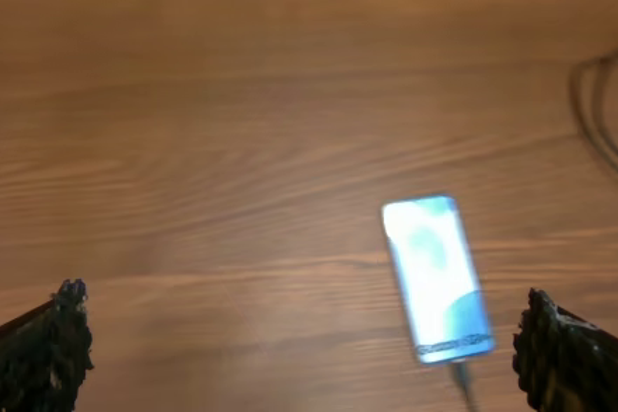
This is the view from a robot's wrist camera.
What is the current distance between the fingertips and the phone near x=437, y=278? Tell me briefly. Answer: It's 39.2 cm.
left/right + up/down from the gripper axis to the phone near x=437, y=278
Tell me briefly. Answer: Go 12.9 cm to the right and 23.4 cm down.
